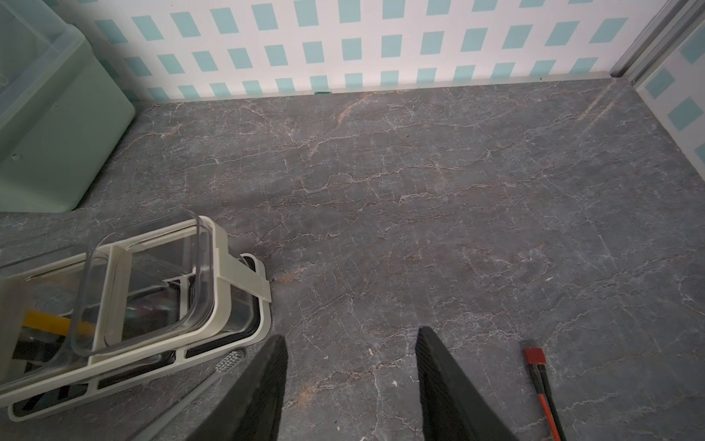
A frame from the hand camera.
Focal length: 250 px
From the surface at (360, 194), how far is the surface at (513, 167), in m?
roughly 0.194 m

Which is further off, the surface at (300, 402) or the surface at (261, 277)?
the surface at (261, 277)

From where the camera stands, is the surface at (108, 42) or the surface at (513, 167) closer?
the surface at (513, 167)

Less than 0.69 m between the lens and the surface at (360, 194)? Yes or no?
yes

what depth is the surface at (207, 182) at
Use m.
roughly 0.337 m

